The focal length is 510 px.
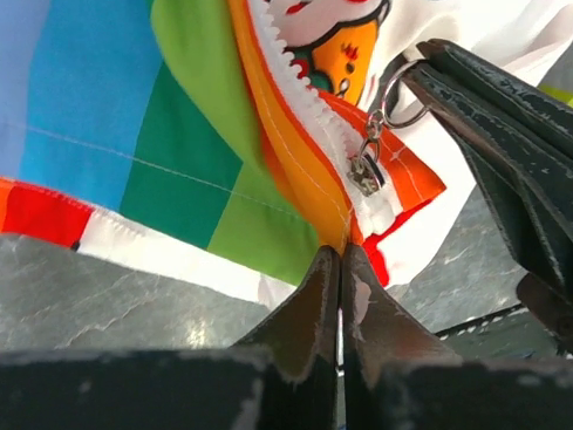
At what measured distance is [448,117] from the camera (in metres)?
0.13

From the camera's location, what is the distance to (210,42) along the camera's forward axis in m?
0.14

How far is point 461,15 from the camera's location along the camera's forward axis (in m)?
0.23

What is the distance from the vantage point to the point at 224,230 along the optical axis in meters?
0.19

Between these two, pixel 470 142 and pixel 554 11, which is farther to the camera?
pixel 554 11

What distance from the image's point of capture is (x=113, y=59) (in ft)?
0.55

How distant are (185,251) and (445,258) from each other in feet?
0.66

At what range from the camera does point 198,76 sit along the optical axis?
0.486ft

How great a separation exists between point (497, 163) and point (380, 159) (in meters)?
0.03

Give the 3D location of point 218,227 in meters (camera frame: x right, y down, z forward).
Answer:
(-0.024, 0.005, 0.190)

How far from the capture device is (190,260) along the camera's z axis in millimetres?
270

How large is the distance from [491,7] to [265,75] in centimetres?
18.1

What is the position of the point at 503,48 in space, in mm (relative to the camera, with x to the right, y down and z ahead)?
(130, -100, 287)

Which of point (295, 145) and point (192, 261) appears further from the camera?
point (192, 261)

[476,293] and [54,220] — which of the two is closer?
[54,220]

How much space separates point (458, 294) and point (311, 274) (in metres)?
0.32

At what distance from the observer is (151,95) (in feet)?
0.56

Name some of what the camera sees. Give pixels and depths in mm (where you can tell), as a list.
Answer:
- metal slider (365, 170): 137 mm
- white zipper teeth (282, 62)
